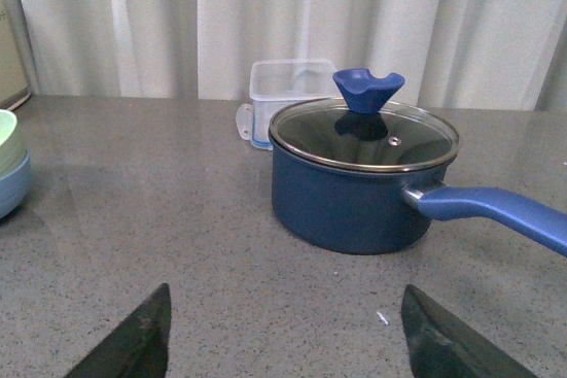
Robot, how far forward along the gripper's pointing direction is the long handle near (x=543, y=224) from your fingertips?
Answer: Still 120 millimeters.
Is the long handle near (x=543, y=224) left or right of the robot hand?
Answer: right
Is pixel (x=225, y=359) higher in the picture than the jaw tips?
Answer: No.
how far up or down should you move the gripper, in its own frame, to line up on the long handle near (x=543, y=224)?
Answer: The gripper should go 57 millimeters down.
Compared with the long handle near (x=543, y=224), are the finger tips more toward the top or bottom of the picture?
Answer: The finger tips are closer to the bottom edge than the long handle near (x=543, y=224).
